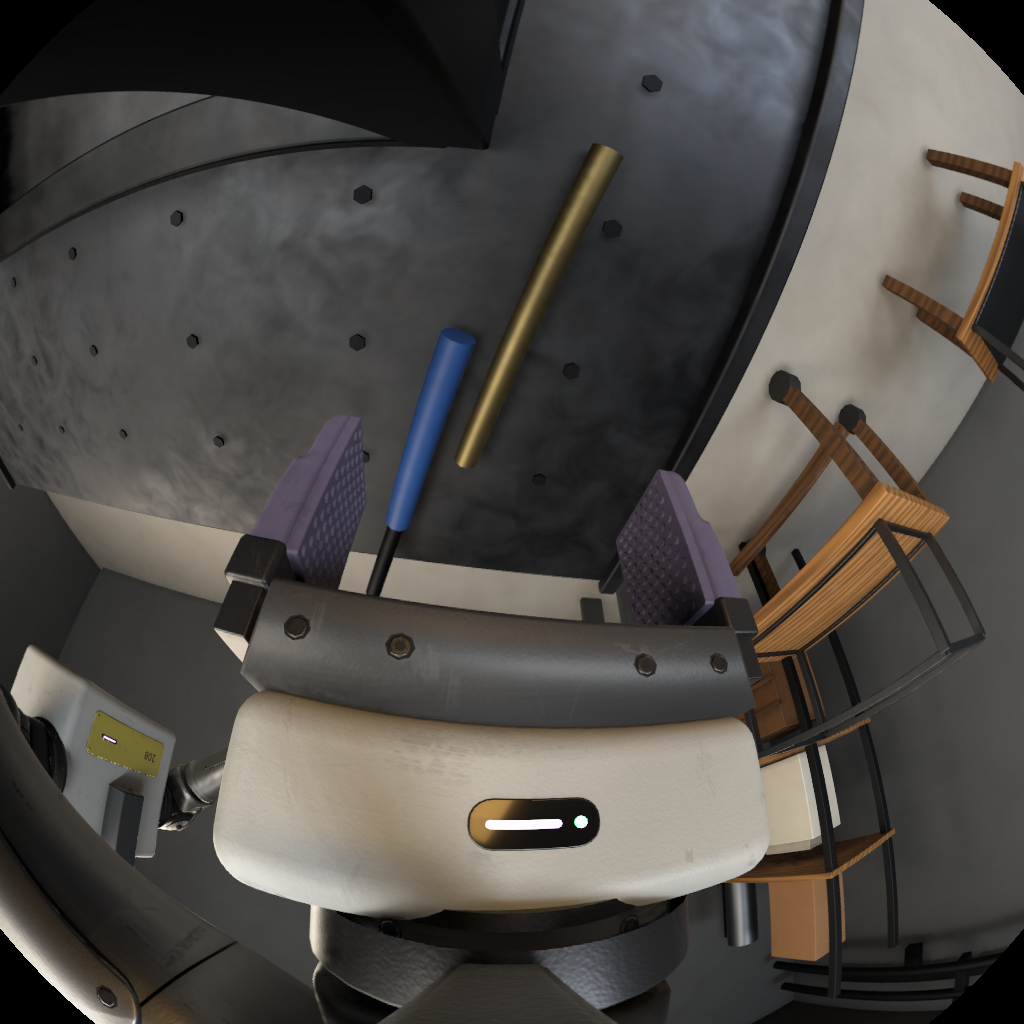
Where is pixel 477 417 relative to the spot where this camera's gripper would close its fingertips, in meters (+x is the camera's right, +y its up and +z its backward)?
(-0.028, 0.075, -0.214)

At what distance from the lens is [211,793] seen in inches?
18.35

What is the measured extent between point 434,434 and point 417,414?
25 millimetres

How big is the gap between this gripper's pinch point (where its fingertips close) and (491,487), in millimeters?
305

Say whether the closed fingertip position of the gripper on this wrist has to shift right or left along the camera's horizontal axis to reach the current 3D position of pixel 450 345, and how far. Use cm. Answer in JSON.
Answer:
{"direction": "left", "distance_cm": 4.5}

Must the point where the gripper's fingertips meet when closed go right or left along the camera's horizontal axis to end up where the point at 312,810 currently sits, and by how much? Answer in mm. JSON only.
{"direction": "left", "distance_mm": 24}

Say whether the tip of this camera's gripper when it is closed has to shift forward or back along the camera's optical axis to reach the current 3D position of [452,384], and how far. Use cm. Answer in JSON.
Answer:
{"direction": "forward", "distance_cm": 18.5}

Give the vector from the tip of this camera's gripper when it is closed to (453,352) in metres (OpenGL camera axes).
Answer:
(-0.044, 0.116, -0.161)

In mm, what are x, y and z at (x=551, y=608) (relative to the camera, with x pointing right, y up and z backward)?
(229, -558, -2250)

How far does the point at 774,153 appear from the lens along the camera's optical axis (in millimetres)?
171

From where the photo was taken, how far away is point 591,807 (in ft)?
0.150

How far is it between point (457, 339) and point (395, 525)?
0.227m

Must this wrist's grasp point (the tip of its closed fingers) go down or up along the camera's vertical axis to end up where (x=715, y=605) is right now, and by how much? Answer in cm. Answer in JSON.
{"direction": "down", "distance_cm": 3.2}

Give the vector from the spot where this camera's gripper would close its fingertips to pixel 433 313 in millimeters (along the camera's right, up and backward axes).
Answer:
(-62, 154, -164)

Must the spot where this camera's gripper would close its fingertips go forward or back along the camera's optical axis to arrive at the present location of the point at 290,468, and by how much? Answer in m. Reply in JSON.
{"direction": "back", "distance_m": 0.042}

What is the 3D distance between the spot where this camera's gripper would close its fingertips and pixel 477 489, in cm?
30.8

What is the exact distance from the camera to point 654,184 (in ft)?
0.695

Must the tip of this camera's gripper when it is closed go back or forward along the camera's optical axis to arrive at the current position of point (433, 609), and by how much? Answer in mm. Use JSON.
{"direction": "back", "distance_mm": 65}

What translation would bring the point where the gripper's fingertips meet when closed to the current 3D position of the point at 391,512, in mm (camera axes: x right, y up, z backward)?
(-131, -9, -295)

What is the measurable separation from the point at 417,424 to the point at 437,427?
0.060ft
